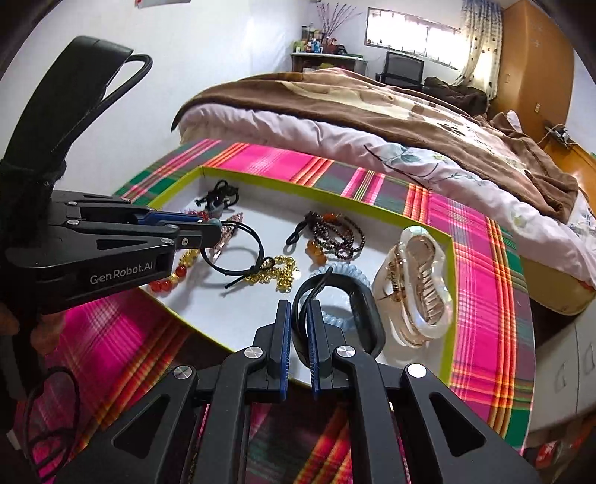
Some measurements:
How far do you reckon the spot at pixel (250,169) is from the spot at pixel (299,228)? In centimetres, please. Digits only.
14.5

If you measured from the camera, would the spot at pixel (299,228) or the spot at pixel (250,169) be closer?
spot at pixel (299,228)

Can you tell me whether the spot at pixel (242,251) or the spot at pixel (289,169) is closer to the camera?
spot at pixel (242,251)

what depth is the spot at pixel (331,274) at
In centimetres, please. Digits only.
14.8

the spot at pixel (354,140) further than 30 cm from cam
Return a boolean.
True

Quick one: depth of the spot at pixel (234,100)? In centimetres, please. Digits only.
61.7

